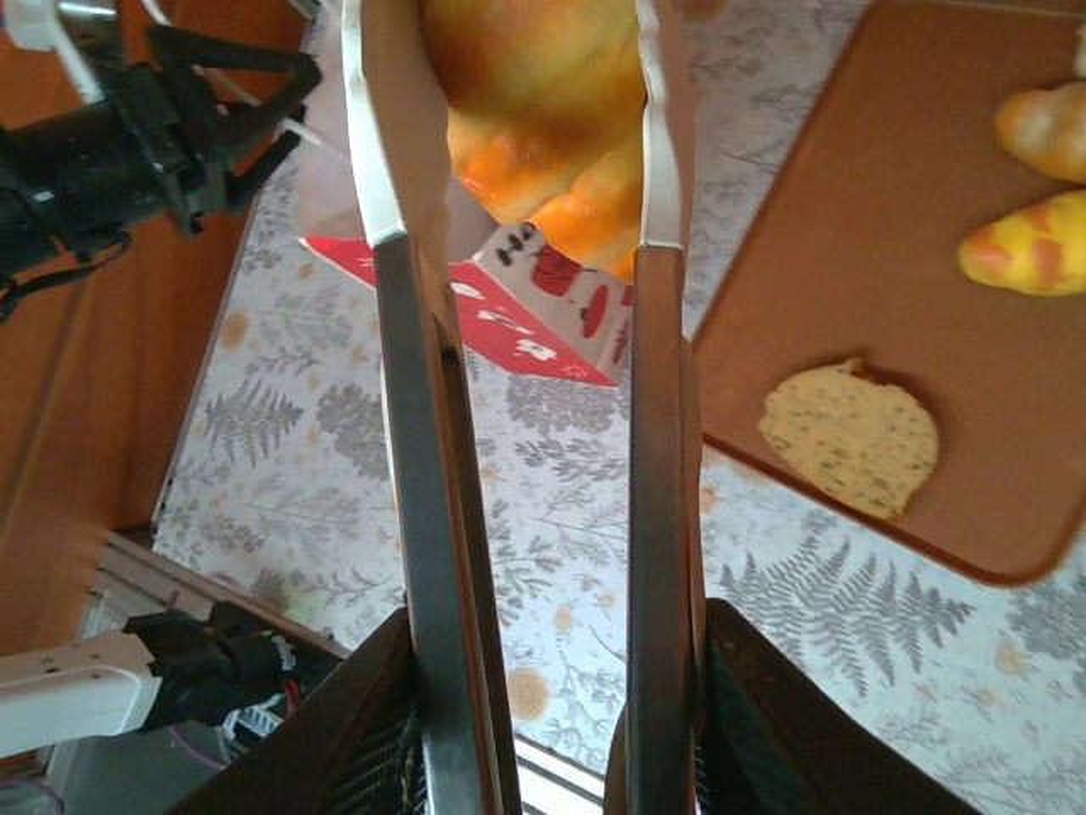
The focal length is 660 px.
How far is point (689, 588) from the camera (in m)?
0.081
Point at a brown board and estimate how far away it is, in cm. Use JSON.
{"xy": [842, 272], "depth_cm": 47.6}
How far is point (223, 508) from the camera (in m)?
0.723
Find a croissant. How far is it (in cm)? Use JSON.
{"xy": [540, 80], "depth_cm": 12.8}
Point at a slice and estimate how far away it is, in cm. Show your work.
Location: (857, 437)
Endpoints: (785, 382), (920, 483)
Apparent span = √((920 - 785)² + (483 - 382)²) = 169 px
True span ≈ 10.5 cm
Depth = focal length · true span / apparent span = 660 · 10.5 / 169 = 41.0 cm
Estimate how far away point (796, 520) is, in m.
0.463
